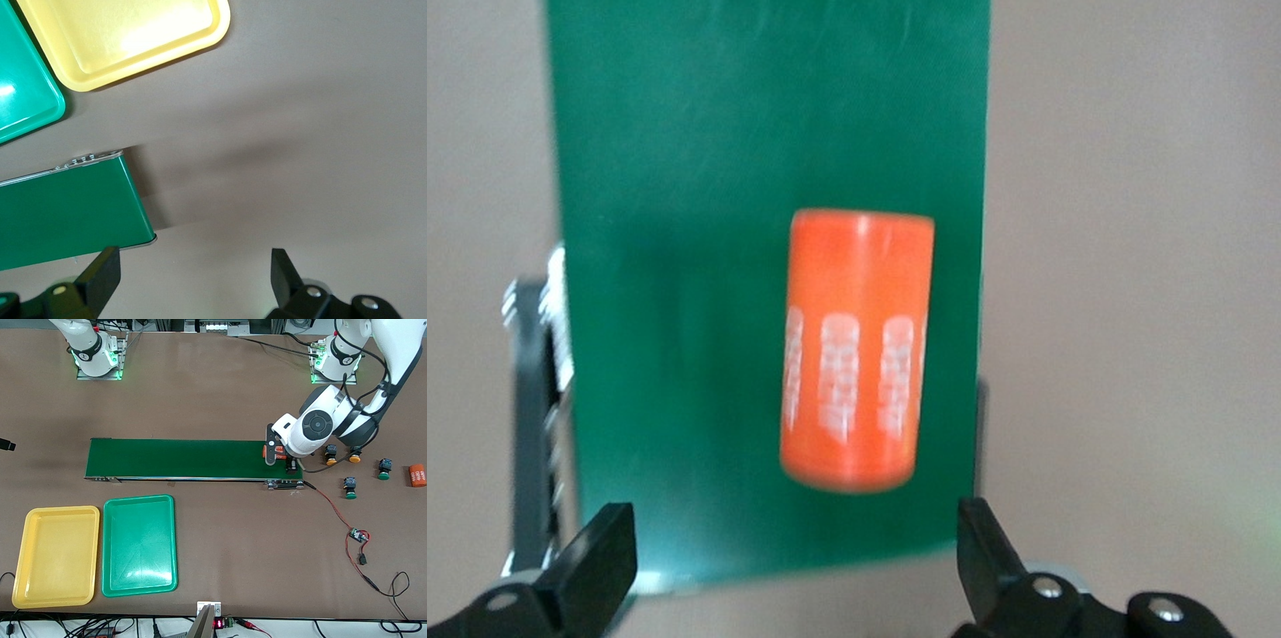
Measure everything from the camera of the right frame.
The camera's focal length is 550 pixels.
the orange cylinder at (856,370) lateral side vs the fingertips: right
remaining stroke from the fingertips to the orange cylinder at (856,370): 6 mm
